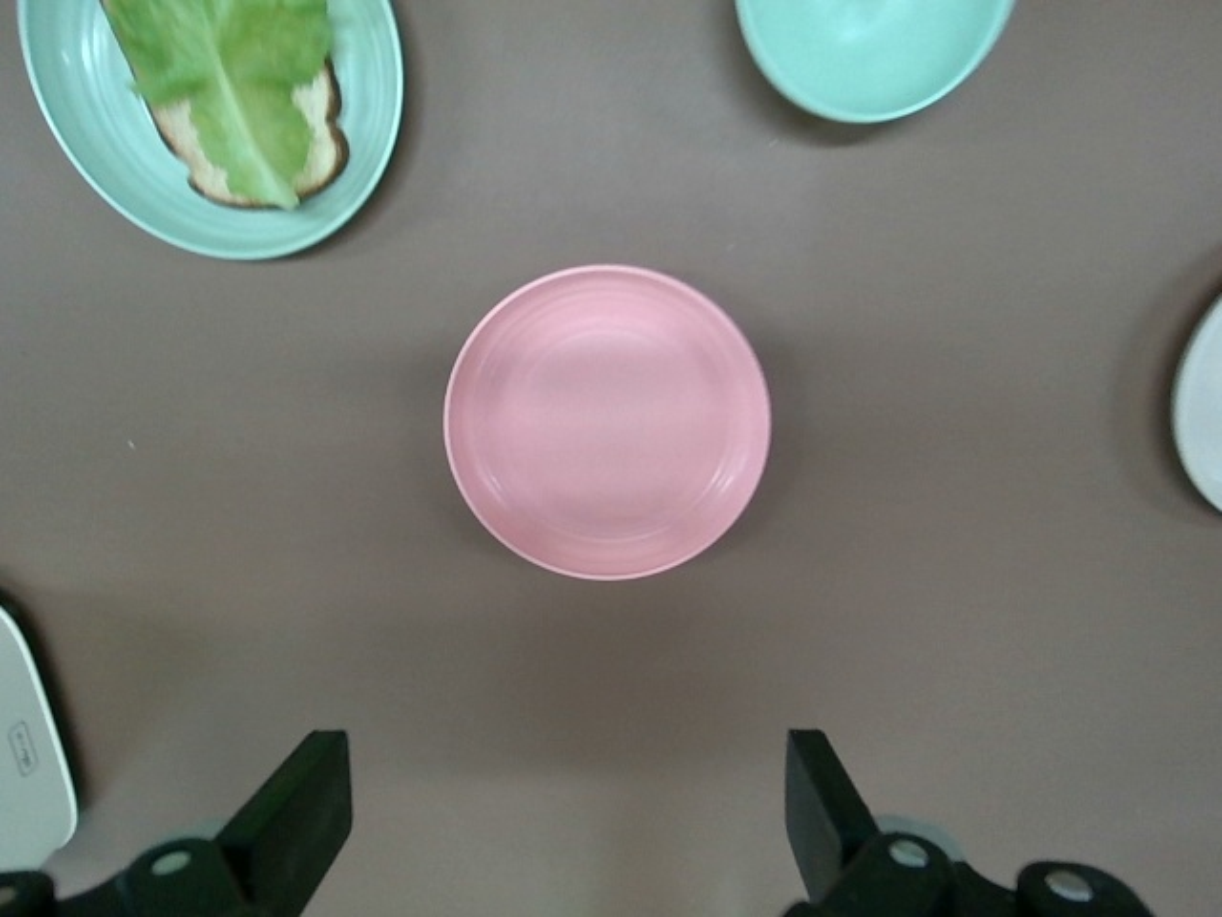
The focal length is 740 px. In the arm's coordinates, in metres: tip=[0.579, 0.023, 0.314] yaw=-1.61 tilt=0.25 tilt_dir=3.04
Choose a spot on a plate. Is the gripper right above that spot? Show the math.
Plate: at (606, 421)
Going straight down, the gripper lands at: (608, 394)
Gap right in the image ≈ -0.002 m
Gap up in the image ≈ -0.018 m
Image right, in the arm's axes = (cos(yaw), sin(yaw)) = (cos(-1.61), sin(-1.61)) = (-0.039, -0.999)
Image up, in the arm's axes = (-sin(yaw), cos(yaw)) = (0.999, -0.039)
Move = gap right · image right + gap up · image up = -0.002 · (-0.039, -0.999) + (-0.018) · (0.999, -0.039) = (-0.018, 0.003) m
Target = tip + move = (0.579, 0.023) + (-0.018, 0.003) = (0.561, 0.026) m
Distance to move = √((-0.018)² + 0.003²) = 0.018 m
Lined up (within 0.02 m)? 0.018 < 0.02, so yes
